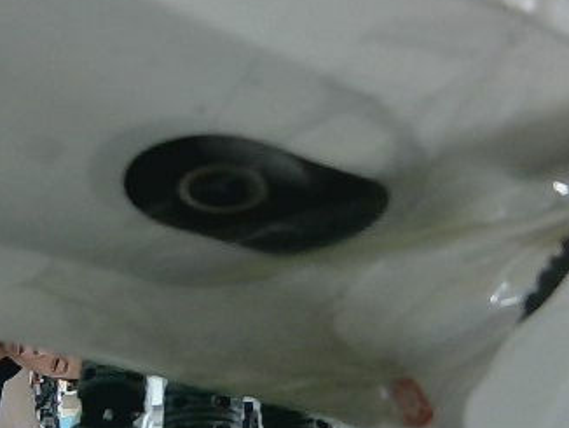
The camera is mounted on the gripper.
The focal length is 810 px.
Along the viewing direction, how far away is the box at (173, 53)?
3.3 inches.
farther from camera: pixel (7, 329) than pixel (550, 96)? (yes/no)
Yes.
camera to pixel (191, 194) distance pls
3.8 inches.
What is the distance between the camera and pixel (135, 137)?
3.6 inches.
nearer the camera? pixel (538, 58) or pixel (185, 259)
Pixel (538, 58).
Less than 4.6 inches from the camera: is that where pixel (437, 35) is? (yes/no)
Yes.
Judging from the image, how far is pixel (191, 194) from the box at (173, 53)?
0.8 inches.
Taking depth into account, what's the distance between pixel (135, 137) and pixel (437, 35)?
1.4 inches.
